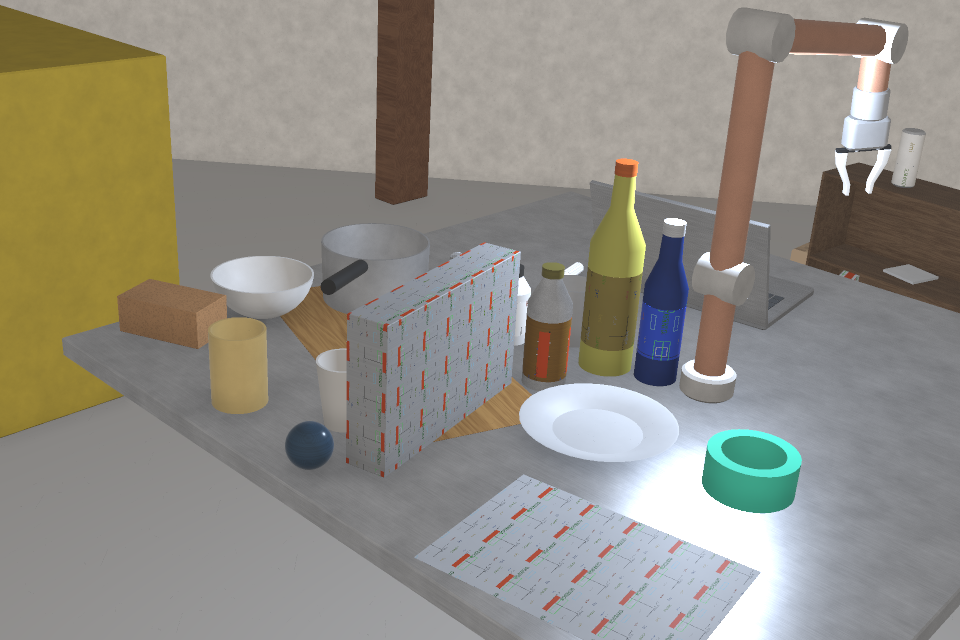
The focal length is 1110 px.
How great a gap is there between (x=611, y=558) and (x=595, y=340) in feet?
1.438

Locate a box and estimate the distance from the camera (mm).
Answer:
[170,312], 1560 mm

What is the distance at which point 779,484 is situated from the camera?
1249 millimetres

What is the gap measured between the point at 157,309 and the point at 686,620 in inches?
34.45

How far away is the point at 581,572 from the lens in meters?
1.141

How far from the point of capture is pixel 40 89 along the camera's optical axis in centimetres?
242.4

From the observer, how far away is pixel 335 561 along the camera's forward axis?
7.411ft

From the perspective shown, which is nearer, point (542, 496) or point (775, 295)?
point (542, 496)

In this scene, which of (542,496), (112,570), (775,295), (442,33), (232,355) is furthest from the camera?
(442,33)

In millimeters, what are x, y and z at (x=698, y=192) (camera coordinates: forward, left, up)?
(4704, -929, 542)

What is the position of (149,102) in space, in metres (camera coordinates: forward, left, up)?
(2.628, 0.785, 0.517)

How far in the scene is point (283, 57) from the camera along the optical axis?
4600 millimetres

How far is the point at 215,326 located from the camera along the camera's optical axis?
1408mm

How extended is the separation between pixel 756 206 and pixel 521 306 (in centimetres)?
324.7

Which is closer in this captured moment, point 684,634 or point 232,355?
point 684,634

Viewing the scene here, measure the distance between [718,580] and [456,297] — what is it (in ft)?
1.451

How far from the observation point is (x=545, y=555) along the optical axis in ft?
3.819

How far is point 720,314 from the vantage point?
146.0cm
